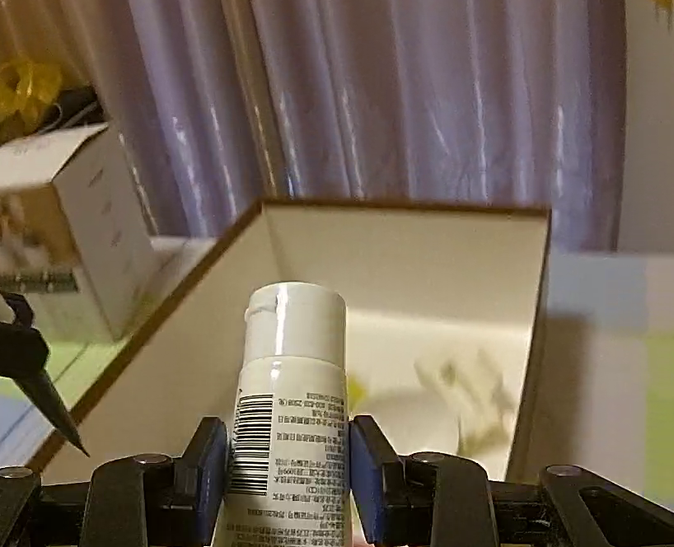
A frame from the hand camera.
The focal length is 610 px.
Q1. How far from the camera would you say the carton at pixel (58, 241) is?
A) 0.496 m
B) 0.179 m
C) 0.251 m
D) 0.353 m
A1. A

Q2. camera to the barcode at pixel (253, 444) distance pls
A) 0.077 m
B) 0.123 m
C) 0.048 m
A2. B

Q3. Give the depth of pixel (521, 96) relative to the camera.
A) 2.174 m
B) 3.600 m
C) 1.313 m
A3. C

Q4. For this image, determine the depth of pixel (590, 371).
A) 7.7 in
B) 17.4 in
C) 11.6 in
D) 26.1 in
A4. B

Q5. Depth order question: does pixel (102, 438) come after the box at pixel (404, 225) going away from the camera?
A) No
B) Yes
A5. A

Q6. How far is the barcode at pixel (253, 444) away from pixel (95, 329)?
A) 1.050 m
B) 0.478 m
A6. B

